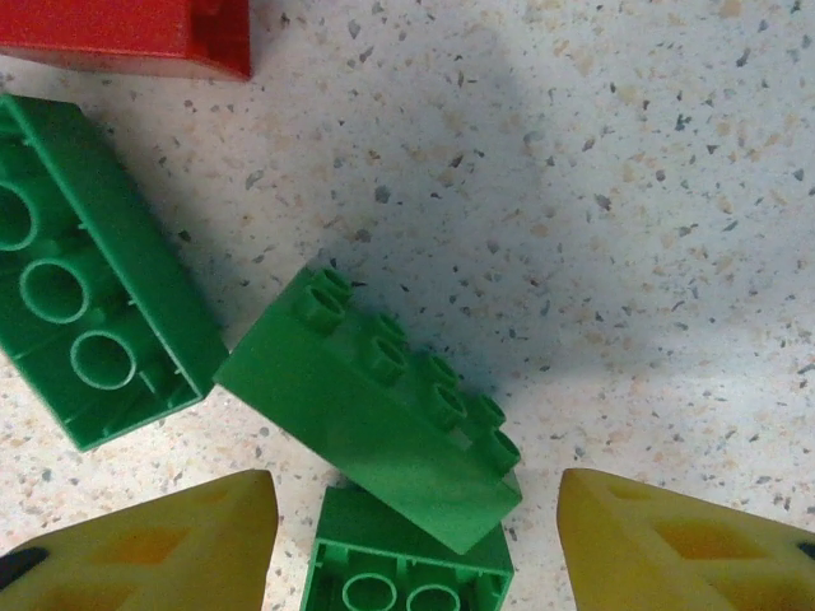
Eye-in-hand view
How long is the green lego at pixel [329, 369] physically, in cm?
about 6.2 centimeters
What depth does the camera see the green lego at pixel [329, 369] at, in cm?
about 9.0 centimeters
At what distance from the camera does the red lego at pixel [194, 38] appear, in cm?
about 7.6 centimeters
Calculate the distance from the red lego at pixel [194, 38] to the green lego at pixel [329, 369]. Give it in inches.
about 2.3 inches
